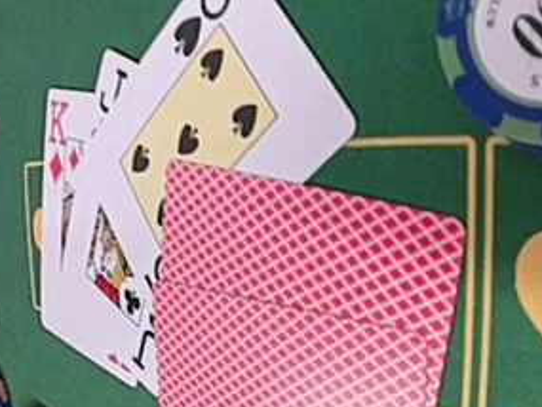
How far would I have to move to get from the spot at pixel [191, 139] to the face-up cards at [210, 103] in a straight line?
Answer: 0.01 m.
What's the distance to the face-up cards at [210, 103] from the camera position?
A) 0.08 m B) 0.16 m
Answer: B
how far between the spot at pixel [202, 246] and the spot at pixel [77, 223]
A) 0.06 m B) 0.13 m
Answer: A
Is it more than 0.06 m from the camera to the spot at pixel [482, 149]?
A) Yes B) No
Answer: A
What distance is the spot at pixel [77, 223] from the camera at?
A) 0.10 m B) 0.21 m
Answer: B
